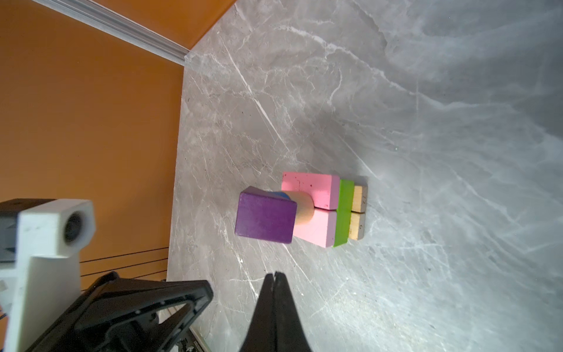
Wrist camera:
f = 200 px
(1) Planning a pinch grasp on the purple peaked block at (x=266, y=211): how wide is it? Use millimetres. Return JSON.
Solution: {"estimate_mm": 41}
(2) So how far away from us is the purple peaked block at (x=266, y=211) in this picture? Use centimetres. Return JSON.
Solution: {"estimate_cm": 13.9}
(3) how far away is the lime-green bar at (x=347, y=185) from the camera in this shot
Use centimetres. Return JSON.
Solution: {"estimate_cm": 19.2}
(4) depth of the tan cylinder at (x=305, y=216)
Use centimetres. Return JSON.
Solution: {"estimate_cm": 17.7}
